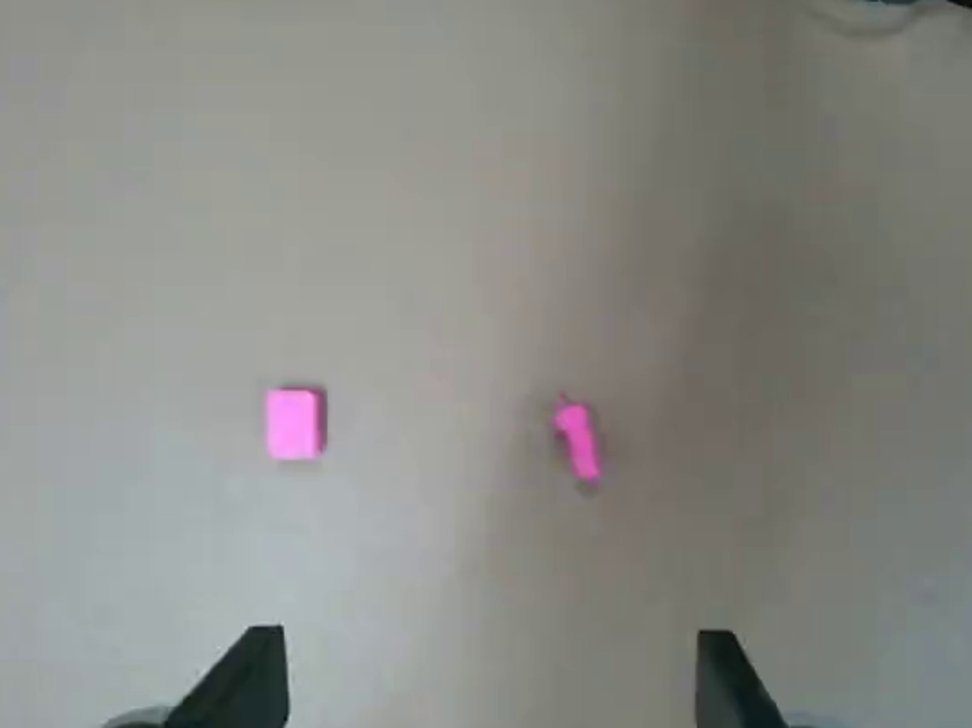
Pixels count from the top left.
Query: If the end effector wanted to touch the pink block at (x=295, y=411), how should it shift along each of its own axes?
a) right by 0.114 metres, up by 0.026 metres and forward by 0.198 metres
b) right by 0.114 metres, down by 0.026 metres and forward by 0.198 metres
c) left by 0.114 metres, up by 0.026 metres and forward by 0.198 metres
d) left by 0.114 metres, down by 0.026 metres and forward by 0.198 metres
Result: c)
